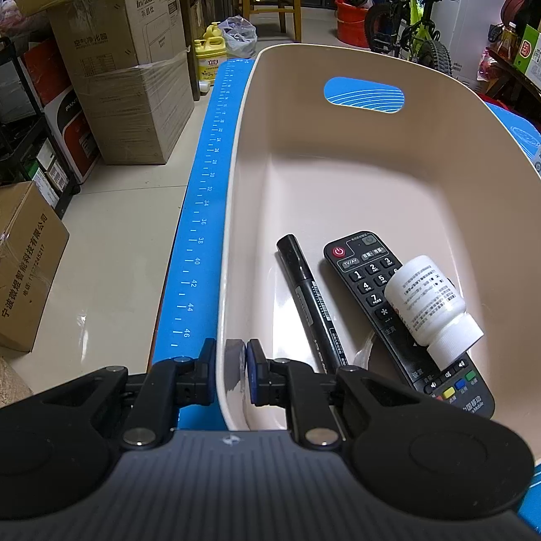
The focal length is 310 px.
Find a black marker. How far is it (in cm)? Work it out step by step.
Position in the image: (308, 300)
Edge pixels: (297, 309), (323, 299)
Apparent size = √((323 - 297)² + (309 - 299)²) = 28 px
True size ≈ 2.0 cm
Depth = focal length · true size / apparent size = 310 · 2.0 / 28 = 22.1 cm
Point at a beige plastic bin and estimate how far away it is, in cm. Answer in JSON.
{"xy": [377, 175], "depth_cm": 27.6}
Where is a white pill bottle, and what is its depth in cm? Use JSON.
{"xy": [431, 308], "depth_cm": 13.7}
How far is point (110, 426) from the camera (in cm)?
6.8
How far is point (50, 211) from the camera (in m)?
0.748
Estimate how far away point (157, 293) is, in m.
0.752
